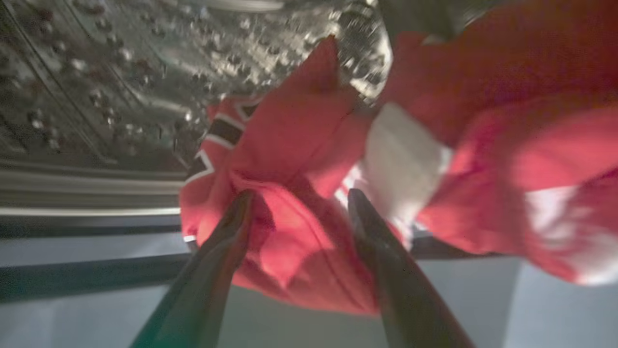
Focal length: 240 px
what is distance between the point at (55, 253) and the point at (64, 308)
Report lengths in centimeters. -> 2.9 cm
Camera-to-point at (55, 253) range, in centimeters? -> 11.5 cm
depth of the point at (70, 315)
Report lengths in centimeters. -> 10.7 cm
